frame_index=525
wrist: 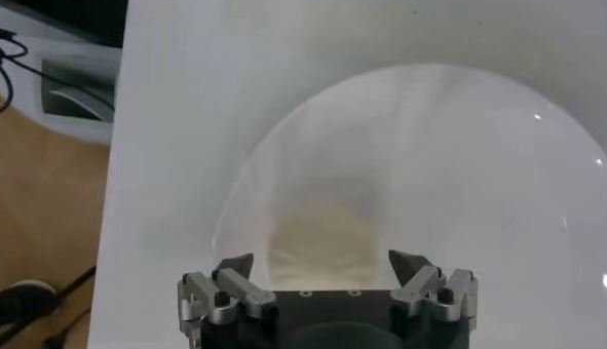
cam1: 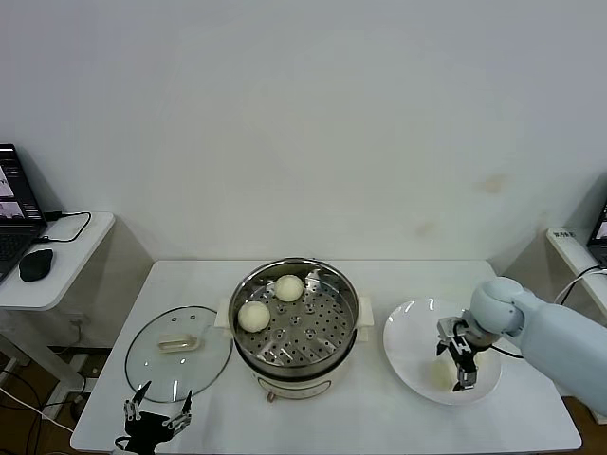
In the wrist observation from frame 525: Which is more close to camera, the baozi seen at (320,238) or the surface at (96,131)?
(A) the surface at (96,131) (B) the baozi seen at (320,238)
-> B
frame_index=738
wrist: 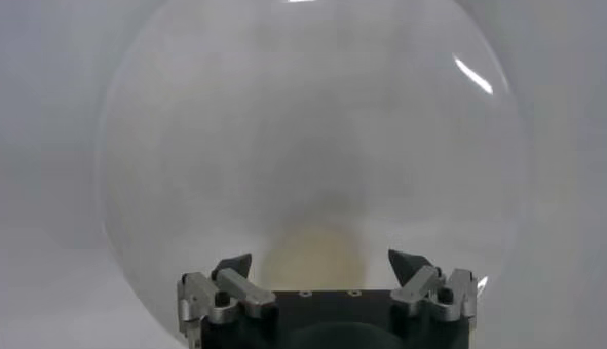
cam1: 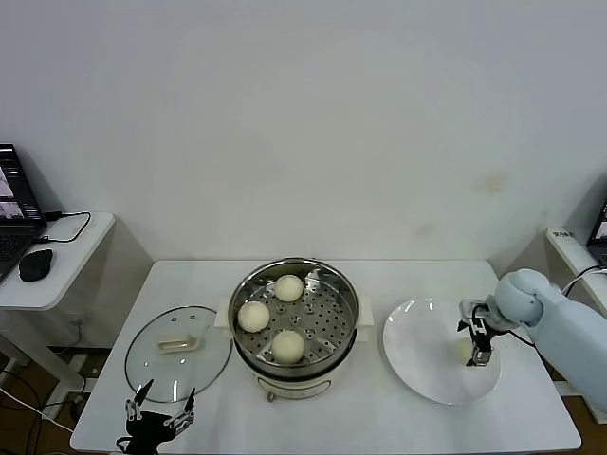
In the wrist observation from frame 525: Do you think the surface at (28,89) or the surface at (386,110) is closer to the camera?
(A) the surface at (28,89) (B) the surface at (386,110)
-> B
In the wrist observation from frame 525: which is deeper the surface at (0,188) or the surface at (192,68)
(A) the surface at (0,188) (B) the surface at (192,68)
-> A
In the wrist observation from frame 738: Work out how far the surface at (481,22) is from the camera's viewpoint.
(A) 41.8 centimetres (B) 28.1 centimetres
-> B
